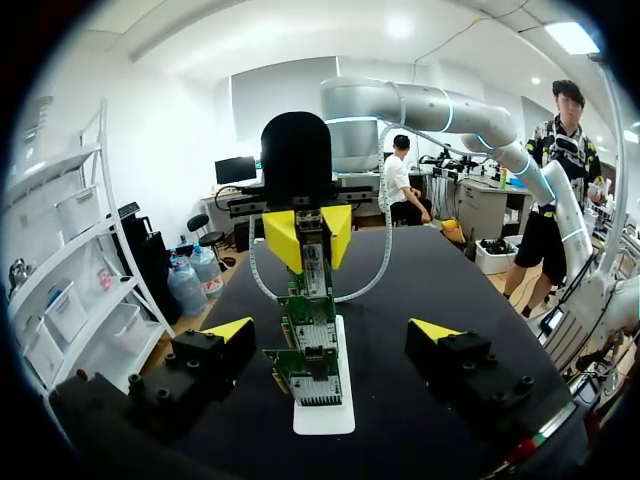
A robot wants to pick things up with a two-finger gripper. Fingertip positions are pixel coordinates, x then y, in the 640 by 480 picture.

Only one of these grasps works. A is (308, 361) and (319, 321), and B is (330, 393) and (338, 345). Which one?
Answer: B

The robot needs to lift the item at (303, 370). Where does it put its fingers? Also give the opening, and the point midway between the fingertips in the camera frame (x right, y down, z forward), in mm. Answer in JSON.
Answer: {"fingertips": [[264, 369], [344, 363]], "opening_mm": 76, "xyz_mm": [-24, 114, 170]}

